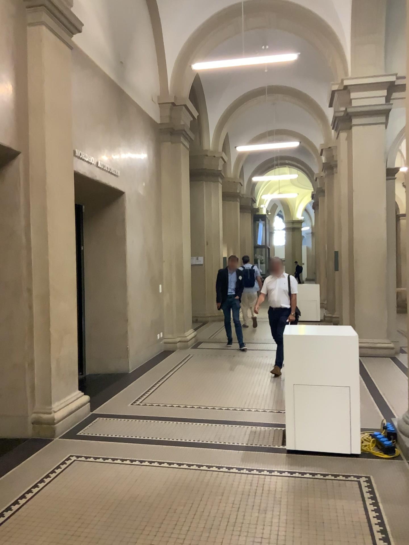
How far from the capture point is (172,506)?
3.01 m

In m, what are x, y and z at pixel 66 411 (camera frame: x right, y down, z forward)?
(-1.41, 1.48, 4.66)

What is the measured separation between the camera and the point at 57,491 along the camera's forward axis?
321 centimetres

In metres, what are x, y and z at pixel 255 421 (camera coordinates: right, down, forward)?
(0.52, 1.54, 4.53)

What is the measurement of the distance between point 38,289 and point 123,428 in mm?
1564

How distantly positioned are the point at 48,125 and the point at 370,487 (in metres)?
4.12

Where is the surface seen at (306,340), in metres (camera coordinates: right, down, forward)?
(0.87, 0.62, 3.83)

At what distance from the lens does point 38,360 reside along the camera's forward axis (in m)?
4.34

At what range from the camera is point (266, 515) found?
114 inches

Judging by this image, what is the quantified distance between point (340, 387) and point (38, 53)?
4.11 metres

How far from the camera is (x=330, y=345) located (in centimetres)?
376

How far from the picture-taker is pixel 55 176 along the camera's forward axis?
175 inches

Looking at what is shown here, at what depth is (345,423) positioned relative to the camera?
12.2 feet

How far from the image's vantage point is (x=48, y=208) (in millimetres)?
4387

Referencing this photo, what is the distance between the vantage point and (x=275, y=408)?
485 cm

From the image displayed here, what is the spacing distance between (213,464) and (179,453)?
35 centimetres

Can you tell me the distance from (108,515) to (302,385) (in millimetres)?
1804
